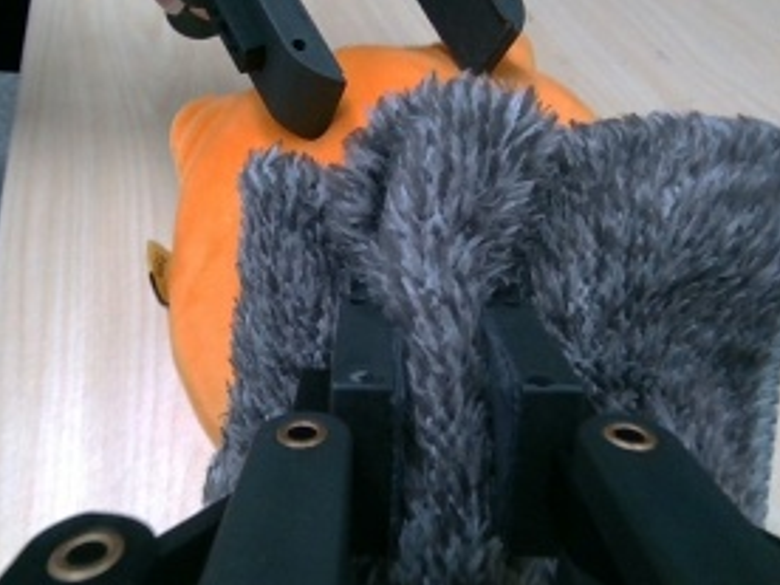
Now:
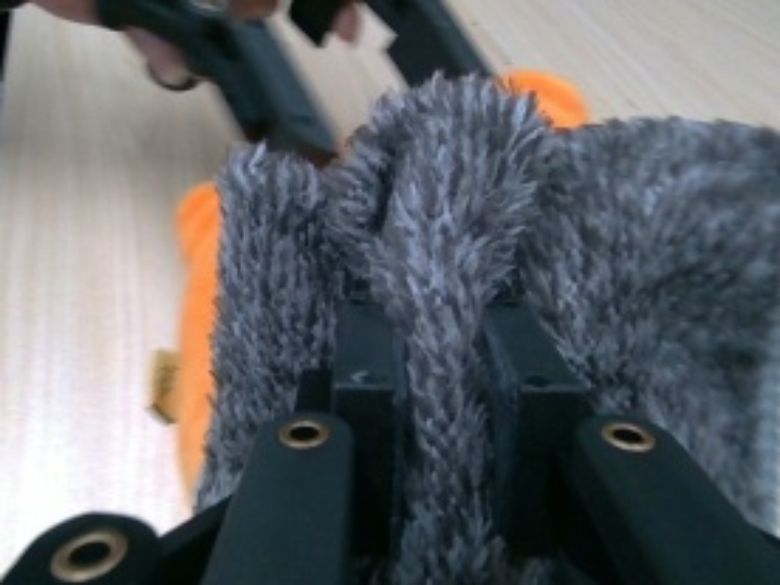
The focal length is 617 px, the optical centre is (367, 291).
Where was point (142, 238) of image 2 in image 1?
[157, 198]
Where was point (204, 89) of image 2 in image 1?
[220, 53]
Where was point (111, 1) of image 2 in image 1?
out of view
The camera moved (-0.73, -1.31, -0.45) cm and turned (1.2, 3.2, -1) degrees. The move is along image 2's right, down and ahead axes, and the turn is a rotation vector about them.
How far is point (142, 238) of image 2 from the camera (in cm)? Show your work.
Same point in image 1: (157, 198)
Lens distortion: small
Corrected for the turn = (157, 198) rotated by (-1.2, -3.2, 1) degrees = (120, 205)
Disparity in y = 205 - 238 = -33 px
Pixels from centre = 205 - 291 = -86 px
Depth = (focal length * move down - pixels from centre * move ahead) / disparity = (617 * (-1.31) - (-86) * (-0.45)) / (-33) = (-808.27 - 38.7) / (-33) = -846.97 / (-33) = 25.7 cm
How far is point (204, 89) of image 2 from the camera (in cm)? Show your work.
Same point in image 1: (220, 53)
Lens distortion: small
Corrected for the turn = (220, 53) rotated by (-1.2, -3.2, 1) degrees = (189, 61)
Disparity in y = 61 - 89 = -28 px
Pixels from centre = 61 - 291 = -230 px
Depth = (focal length * move down - pixels from centre * move ahead) / disparity = (617 * (-1.31) - (-230) * (-0.45)) / (-28) = (-808.27 - 103.5) / (-28) = -911.77 / (-28) = 32.6 cm
